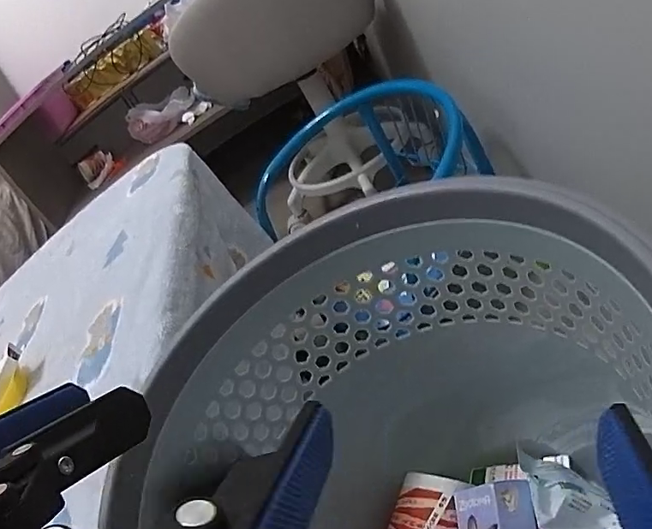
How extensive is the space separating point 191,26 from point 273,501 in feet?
2.711

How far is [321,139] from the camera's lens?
1186 millimetres

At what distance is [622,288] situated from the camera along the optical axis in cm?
17.2

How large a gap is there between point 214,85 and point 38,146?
830 millimetres

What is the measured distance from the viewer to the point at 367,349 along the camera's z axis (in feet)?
1.011

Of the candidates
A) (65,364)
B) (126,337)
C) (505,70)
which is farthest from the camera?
(505,70)

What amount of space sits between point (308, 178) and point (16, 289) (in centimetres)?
66.8

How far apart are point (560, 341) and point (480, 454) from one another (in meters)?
0.147

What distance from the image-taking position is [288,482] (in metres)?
0.090

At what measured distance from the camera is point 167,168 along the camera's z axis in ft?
1.922

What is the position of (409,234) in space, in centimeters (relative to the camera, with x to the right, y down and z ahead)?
(4.2, -1.5, 26.3)

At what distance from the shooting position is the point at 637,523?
2.97 inches

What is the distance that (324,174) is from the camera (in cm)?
114.6

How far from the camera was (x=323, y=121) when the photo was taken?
0.806 m

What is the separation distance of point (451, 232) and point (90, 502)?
0.255 m

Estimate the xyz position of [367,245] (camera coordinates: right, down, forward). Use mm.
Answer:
(22, -10, 273)

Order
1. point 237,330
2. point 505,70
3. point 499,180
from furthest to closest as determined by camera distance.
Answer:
point 505,70
point 237,330
point 499,180

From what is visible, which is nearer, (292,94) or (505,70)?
(505,70)

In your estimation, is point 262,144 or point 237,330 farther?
point 262,144

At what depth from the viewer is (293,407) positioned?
1.002 feet

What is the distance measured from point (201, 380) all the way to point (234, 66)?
69.7 centimetres

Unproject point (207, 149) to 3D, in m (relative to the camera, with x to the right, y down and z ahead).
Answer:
(-0.320, -0.296, 1.343)
